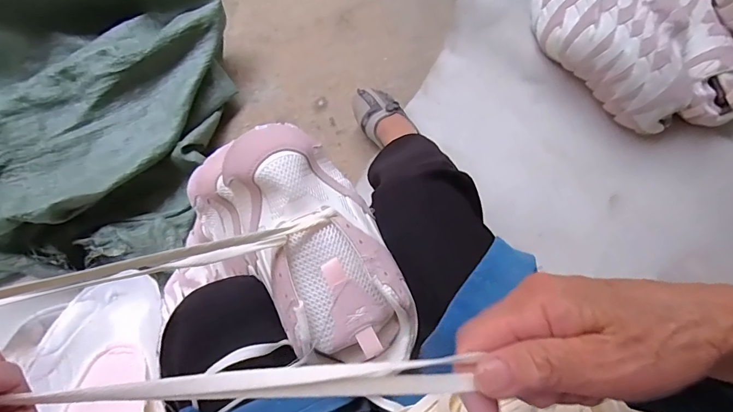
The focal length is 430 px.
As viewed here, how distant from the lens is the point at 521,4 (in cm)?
93.2

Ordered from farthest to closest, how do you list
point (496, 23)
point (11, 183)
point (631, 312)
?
point (496, 23) > point (11, 183) > point (631, 312)

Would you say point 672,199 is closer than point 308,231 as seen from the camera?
No

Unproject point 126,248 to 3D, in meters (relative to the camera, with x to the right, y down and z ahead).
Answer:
(-0.406, 0.073, 0.723)

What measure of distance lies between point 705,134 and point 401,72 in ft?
1.993

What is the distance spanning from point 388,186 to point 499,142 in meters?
0.543

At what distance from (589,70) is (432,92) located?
0.983 ft

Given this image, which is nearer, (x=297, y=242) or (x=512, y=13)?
(x=297, y=242)

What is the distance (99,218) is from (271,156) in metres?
0.668

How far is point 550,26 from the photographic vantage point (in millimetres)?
847

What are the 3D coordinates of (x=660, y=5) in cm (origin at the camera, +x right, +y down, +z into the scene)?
(52.6, -35.9, 76.3)

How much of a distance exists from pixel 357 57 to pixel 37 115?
0.620 meters

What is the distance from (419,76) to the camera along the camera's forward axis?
924mm

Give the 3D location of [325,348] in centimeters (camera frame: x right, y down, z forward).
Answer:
(-3.3, 11.5, 34.4)

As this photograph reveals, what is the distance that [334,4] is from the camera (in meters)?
1.053

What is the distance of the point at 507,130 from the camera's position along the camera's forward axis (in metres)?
0.890

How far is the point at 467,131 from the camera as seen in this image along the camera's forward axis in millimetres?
899

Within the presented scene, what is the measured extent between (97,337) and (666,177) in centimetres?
98.3

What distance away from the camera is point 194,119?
832 mm

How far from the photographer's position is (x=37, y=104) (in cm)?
75.3

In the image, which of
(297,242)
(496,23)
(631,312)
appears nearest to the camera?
(631,312)

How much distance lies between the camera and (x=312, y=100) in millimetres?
930

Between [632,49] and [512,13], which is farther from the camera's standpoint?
[512,13]
